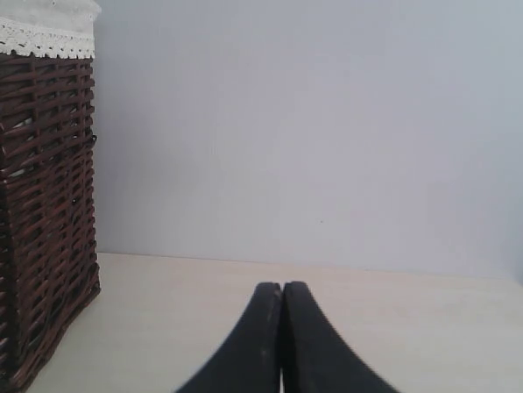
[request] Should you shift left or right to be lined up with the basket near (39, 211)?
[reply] Hmm, left.
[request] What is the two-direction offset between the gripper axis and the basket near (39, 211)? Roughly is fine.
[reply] Shift 0.22 m to the left and 0.08 m down.
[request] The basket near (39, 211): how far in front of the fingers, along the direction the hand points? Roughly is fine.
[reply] 0.27 m ahead.
